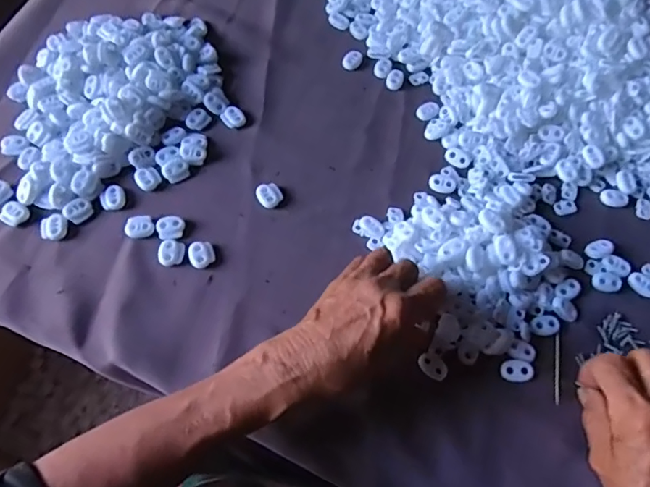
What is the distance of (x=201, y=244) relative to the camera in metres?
0.41

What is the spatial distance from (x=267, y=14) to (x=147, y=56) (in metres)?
0.14

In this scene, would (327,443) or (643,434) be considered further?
(327,443)

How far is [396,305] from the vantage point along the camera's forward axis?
31.2cm

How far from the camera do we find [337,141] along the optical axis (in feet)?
1.51

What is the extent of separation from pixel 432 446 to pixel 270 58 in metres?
0.37

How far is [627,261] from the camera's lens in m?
0.42

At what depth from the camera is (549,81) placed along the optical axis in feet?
1.50

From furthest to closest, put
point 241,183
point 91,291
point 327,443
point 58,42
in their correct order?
point 58,42 → point 241,183 → point 91,291 → point 327,443

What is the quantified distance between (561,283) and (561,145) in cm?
12.9

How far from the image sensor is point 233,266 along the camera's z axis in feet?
1.32

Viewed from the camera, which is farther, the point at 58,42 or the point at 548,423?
the point at 58,42

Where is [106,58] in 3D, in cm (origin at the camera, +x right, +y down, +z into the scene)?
(-19.7, -16.7, 46.0)

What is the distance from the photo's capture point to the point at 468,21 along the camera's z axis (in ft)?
1.60

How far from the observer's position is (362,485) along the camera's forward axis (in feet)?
1.16

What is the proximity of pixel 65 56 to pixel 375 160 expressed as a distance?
0.962 ft

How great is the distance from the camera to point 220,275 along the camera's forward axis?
0.40m

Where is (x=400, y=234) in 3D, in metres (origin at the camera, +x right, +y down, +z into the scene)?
(0.059, -0.007, 0.401)

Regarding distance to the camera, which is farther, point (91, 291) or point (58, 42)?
point (58, 42)

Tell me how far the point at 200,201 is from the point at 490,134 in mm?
258

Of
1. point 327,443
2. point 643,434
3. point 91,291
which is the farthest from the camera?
point 91,291

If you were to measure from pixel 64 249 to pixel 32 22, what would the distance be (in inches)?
10.09

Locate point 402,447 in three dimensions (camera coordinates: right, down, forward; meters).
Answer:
(0.053, 0.140, 0.350)
